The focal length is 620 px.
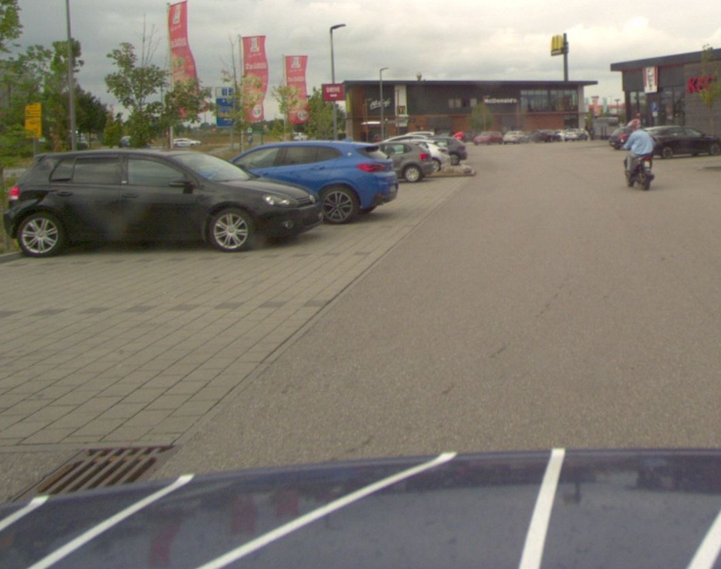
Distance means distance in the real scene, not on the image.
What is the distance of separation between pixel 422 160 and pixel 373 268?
524 inches

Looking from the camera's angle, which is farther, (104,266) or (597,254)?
(104,266)

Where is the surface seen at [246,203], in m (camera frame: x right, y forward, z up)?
(-1.46, 9.50, 1.15)

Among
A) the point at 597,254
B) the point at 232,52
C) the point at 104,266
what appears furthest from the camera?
the point at 232,52

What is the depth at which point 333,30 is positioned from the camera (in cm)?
2375

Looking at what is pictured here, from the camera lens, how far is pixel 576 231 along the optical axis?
955cm

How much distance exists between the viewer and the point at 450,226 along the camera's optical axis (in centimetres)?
1135

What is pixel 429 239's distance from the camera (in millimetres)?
10250

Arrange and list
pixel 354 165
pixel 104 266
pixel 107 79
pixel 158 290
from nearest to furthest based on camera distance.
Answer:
pixel 158 290, pixel 104 266, pixel 354 165, pixel 107 79

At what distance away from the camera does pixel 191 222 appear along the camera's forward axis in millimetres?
10343

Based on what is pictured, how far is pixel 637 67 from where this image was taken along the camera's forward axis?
42.4 m

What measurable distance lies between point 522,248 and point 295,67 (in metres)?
31.5

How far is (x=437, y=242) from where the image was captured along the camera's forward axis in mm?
9796

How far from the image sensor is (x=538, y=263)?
7606 mm

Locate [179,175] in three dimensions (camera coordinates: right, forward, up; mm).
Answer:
(-2372, 9734, 1582)

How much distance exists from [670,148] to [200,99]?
1907 centimetres

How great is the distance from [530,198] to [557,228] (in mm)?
4955

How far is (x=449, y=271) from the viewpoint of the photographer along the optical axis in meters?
7.81

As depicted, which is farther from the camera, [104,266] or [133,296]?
[104,266]

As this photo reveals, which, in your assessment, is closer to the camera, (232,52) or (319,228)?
(319,228)

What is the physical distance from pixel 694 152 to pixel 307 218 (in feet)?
73.2

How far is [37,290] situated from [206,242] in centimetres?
180

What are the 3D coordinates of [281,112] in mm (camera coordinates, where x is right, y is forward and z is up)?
(-3911, 33594, 8762)
